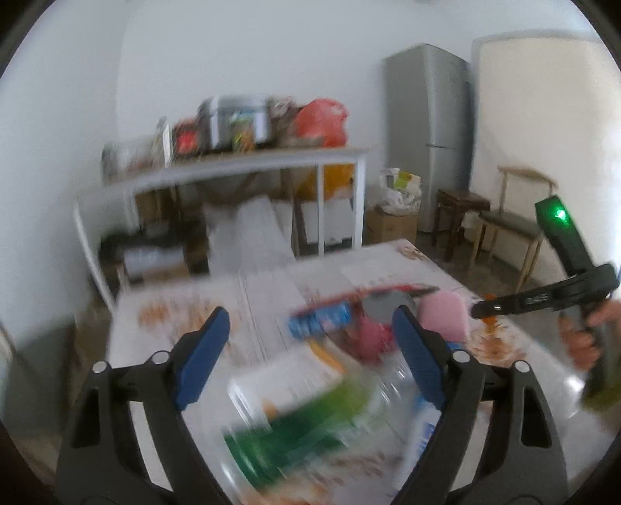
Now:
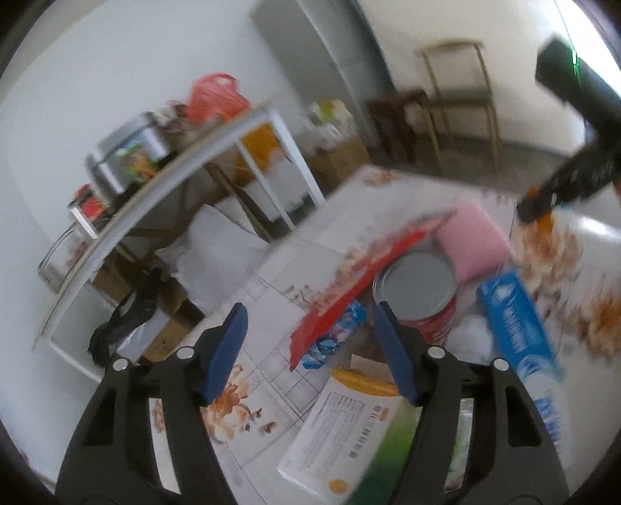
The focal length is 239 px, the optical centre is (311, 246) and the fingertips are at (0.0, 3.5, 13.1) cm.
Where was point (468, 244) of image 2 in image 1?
[438, 315]
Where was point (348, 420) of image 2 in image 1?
[302, 373]
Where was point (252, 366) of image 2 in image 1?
[249, 317]
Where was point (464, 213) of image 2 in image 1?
[449, 298]
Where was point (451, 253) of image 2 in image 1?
[423, 314]
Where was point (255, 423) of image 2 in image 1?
[229, 351]
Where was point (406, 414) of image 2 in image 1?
[340, 385]
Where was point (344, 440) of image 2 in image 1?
[292, 383]
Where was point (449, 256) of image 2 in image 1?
[421, 315]
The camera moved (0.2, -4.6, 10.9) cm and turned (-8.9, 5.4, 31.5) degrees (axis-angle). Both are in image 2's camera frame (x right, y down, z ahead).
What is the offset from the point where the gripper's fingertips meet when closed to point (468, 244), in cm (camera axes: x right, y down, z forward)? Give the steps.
Same point in image 1: (438, 315)
Lens distortion: significant, but it mostly cancels in the depth
With the camera's turn undone = (438, 315) rotated by (8.9, -5.4, -31.5) degrees = (417, 210)
Disparity in x = 417 − 468 = -51 px
Pixels from centre = 417 − 311 = 106 px
Depth = (focal length × move right − pixels from centre × move ahead) ÷ disparity = (239 × 0.2 − 106 × 10.9) ÷ (-51) = (47.8 − 1155.4) ÷ (-51) = -1107.6 ÷ (-51) = 21.7 cm
Right of the camera ≈ 16.9 cm
Down from the camera ≈ -0.3 cm
Offset = (right, down, depth) − fingertips = (16.9, -0.3, 21.7) − (0.0, 3.5, 13.1) = (16.9, -3.8, 8.6) cm
Would the fingertips close on that exact spot? no
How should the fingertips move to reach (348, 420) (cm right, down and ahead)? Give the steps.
Same point in image 1: (302, 373)
Lens distortion: too large to triangulate
Depth by eye ≈ 15.3 cm
Right of the camera ≈ 3.0 cm
Down from the camera ≈ 14.0 cm
Offset = (right, down, depth) − fingertips = (3.0, 14.0, 15.3) − (0.0, 3.5, 13.1) = (3.0, 10.5, 2.2) cm
Would the fingertips close on that exact spot? no
